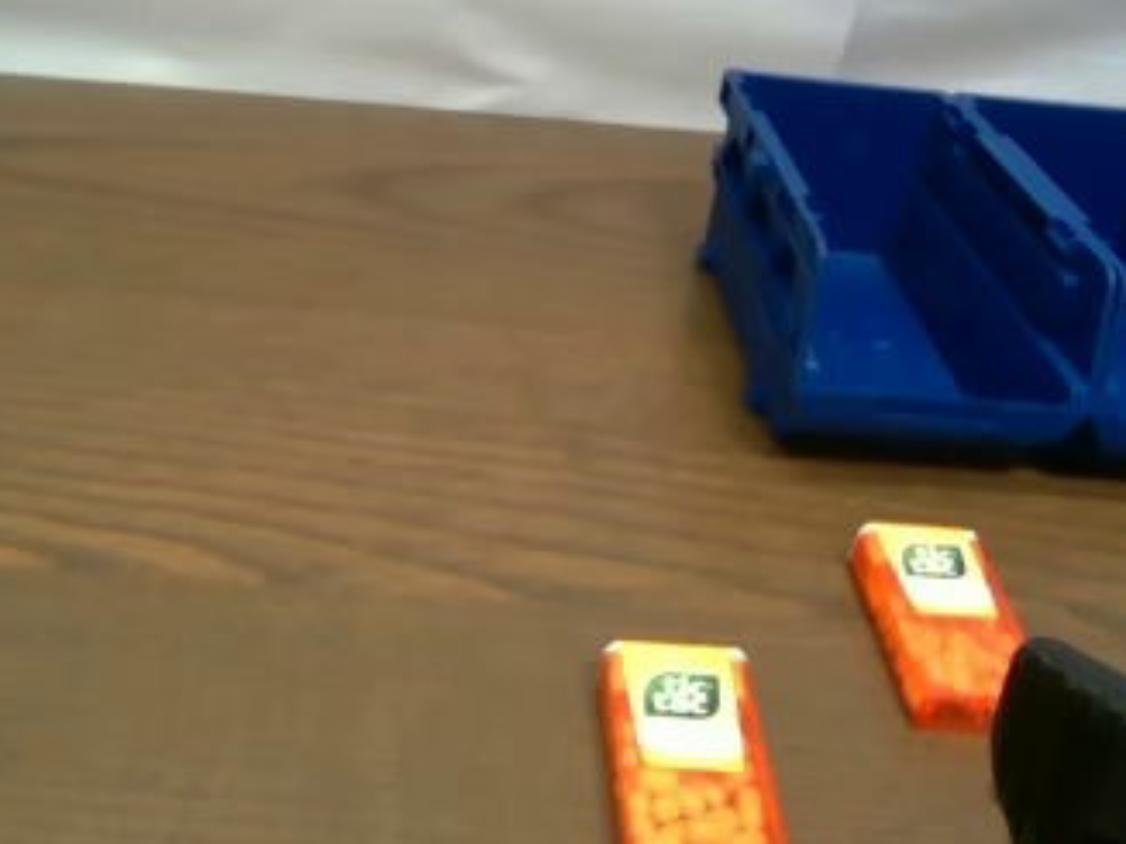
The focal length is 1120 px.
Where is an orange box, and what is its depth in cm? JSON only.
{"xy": [690, 766], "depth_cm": 26.6}
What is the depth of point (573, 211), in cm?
53.4
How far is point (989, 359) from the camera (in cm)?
40.6
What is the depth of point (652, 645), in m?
0.294
